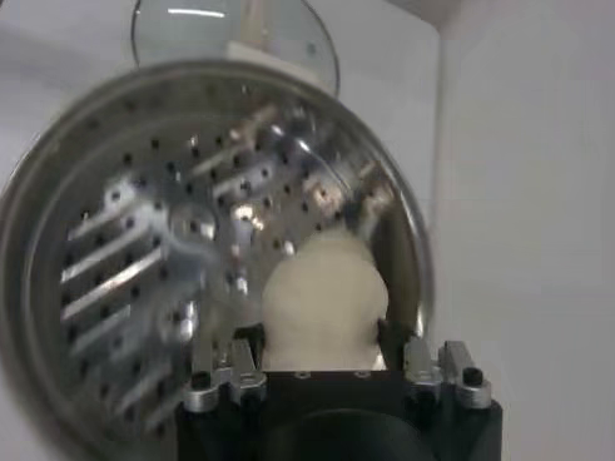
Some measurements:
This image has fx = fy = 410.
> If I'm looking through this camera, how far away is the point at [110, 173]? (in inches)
~12.6 in
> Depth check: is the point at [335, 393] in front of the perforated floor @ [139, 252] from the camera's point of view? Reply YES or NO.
YES
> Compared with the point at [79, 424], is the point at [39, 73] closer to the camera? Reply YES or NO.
NO
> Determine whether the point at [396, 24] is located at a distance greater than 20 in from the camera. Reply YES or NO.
YES
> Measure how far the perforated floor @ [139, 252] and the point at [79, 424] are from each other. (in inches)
~4.8 in
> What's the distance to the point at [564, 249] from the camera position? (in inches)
~17.2 in
